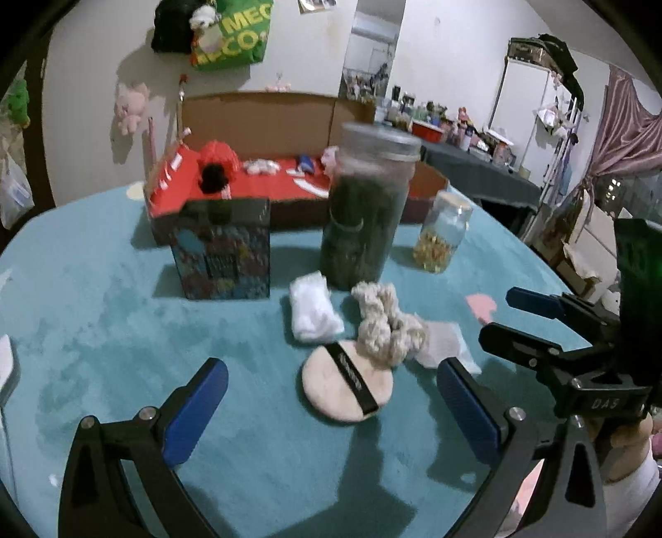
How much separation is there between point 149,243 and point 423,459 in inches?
11.85

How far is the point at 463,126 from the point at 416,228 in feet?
4.925

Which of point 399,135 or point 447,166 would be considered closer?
point 399,135

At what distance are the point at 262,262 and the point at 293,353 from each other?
6.3 centimetres

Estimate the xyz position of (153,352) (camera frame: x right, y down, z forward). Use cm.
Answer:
(-12.0, 4.4, 13.6)

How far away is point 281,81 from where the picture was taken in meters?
0.945

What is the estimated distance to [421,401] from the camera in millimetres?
147

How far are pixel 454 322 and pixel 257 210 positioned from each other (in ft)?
0.602

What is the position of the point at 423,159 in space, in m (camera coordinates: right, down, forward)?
(0.336, -0.468, 0.800)

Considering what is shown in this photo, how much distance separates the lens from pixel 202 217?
0.470 feet

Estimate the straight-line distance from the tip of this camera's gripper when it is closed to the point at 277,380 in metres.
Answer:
0.042

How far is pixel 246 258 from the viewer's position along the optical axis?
0.161 m

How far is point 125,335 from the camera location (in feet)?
0.452

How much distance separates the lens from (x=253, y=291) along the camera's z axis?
0.182 metres

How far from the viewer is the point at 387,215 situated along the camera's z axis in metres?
0.167

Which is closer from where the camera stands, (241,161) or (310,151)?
(241,161)

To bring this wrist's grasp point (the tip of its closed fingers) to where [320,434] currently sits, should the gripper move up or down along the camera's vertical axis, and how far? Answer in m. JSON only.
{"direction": "down", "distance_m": 0.047}

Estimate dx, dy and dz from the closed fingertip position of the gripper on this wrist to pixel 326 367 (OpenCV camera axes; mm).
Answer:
(-3, 12, 13)

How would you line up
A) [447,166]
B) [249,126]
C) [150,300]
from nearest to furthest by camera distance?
[150,300], [249,126], [447,166]

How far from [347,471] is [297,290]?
123mm

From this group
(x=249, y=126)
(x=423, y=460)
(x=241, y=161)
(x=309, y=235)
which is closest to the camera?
(x=423, y=460)

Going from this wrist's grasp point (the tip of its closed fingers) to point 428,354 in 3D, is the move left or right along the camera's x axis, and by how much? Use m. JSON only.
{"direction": "right", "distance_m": 0.065}

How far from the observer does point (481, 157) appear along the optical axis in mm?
1088

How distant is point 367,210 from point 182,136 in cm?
36.1

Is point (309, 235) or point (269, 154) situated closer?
point (309, 235)

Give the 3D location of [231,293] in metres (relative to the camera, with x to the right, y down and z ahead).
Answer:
(-0.075, 0.005, 0.179)

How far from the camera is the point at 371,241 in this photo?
0.179 metres
